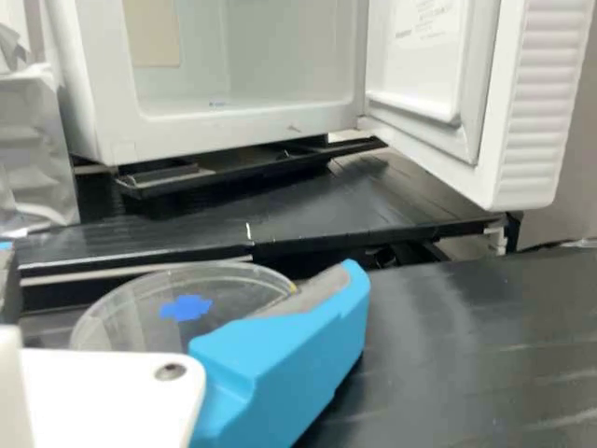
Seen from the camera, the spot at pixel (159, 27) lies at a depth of 57.9 cm.
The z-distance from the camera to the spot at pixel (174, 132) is 34.9 cm.
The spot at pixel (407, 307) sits 18.0 cm from the camera.
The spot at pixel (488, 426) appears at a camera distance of 12.3 cm.
